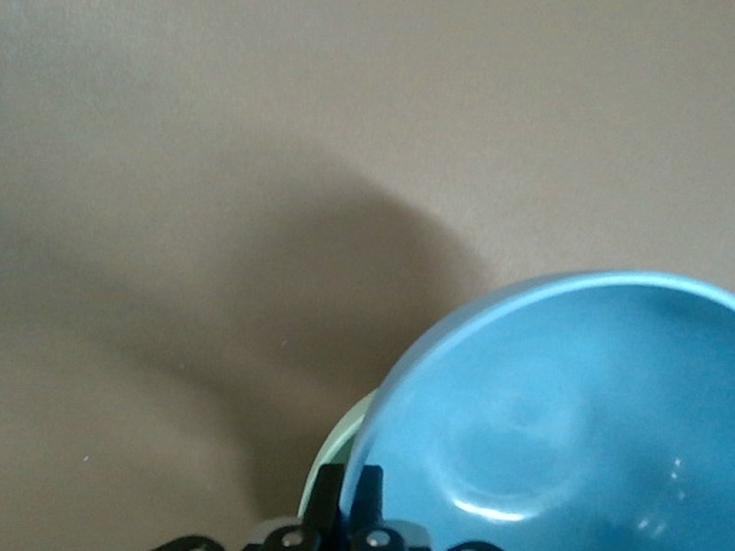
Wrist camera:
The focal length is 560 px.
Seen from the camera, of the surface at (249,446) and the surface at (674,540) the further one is the surface at (249,446).
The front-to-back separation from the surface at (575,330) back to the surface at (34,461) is 6.1 centimeters.
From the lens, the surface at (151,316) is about 23.3 centimeters away.
